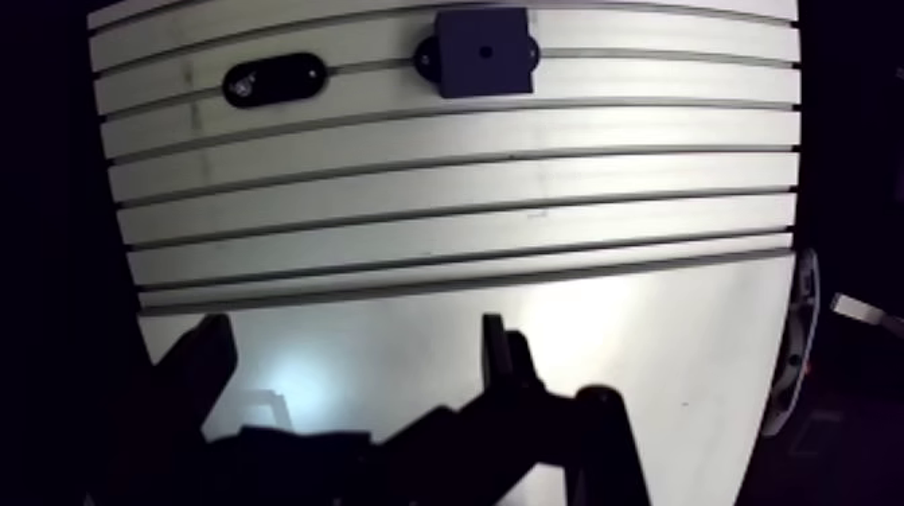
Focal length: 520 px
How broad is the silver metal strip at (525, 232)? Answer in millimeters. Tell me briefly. 44 mm
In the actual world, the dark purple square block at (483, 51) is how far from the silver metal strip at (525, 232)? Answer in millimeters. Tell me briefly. About 194 mm apart.
